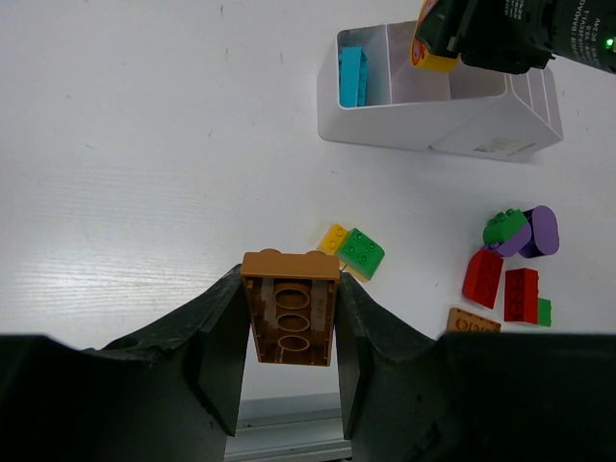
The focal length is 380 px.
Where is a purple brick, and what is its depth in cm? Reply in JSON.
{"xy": [544, 243], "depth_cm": 45.8}
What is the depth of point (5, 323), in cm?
32.1
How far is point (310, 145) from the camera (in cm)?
43.4
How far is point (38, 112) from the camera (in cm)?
36.2
